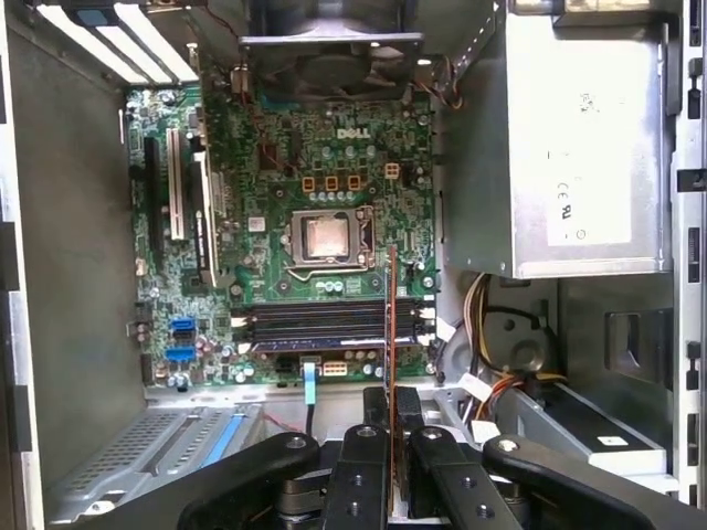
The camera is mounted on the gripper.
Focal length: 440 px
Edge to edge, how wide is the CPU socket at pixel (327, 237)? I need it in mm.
~46 millimetres
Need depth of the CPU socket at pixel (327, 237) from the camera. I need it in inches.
~13.9 inches
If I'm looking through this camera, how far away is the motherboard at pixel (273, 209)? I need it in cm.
~35.5 centimetres
